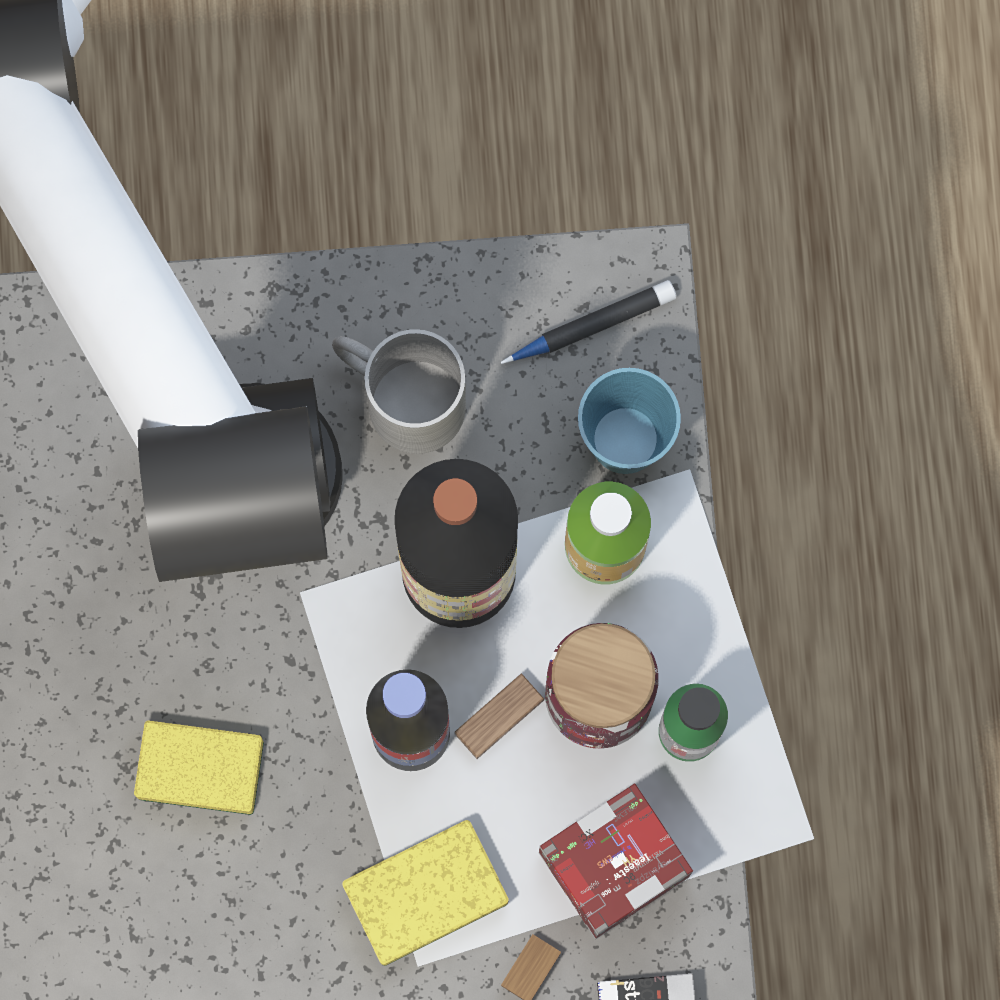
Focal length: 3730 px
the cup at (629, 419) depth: 9.5 ft
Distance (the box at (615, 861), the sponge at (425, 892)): 0.5 ft
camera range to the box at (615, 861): 9.1 ft
